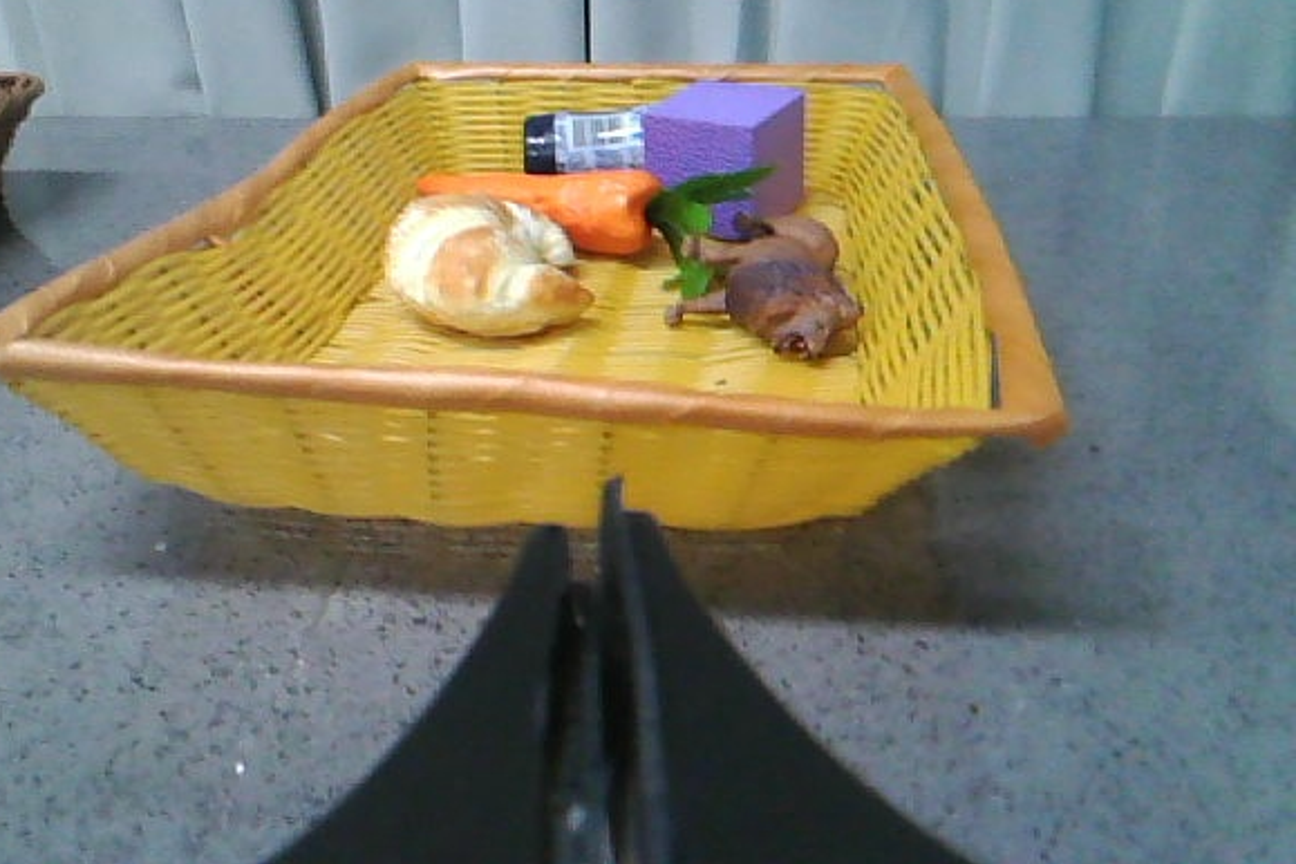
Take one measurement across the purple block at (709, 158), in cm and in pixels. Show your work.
Actual size ≈ 7.9 cm
Edge pixels: (645, 158), (802, 158)
Apparent size = 802 - 645 = 157 px
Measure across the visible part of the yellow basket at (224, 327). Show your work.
Actual size ≈ 29.4 cm
Edge pixels: (25, 296), (1024, 296)
Apparent size = 1024 - 25 = 999 px
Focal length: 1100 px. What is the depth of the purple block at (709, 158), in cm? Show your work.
Depth = focal length * actual size / apparent size = 1100 * 7.9 / 157 = 55.4 cm
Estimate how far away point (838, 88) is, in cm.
58.7
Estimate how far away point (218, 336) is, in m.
0.393
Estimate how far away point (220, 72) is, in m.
0.793
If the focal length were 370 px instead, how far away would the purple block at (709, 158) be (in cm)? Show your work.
Depth = focal length * actual size / apparent size = 370 * 7.9 / 157 = 18.6 cm
